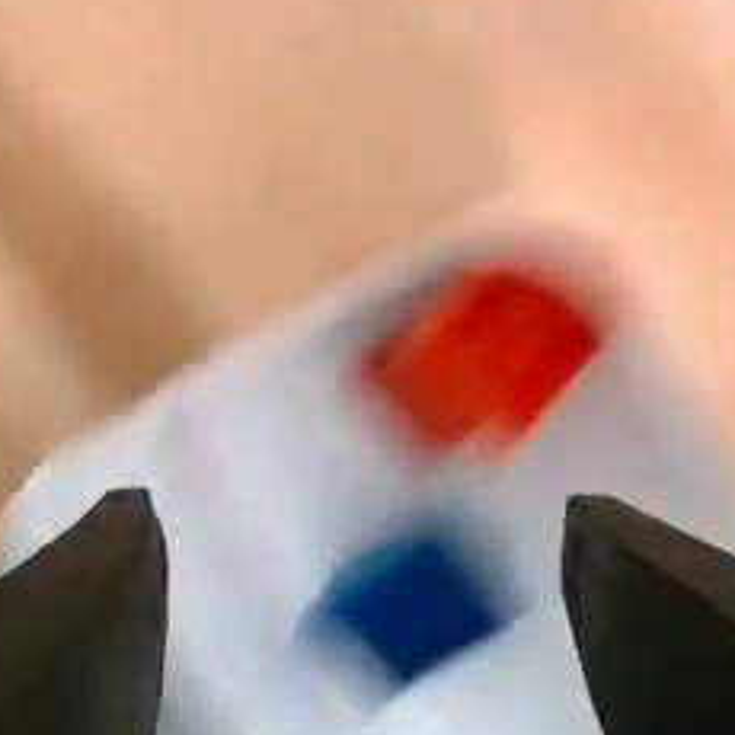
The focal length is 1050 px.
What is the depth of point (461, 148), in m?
0.253
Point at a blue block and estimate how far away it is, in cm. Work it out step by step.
Position in the image: (410, 602)
Endpoints: (354, 638), (471, 567)
Apparent span = √((471 − 354)² + (638 − 567)²) = 137 px
Actual span ≈ 3.6 cm
Depth = focal length × actual span ÷ apparent span = 1050 × 3.6 ÷ 137 = 27.6 cm
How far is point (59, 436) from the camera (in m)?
0.313
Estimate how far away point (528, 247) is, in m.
0.257
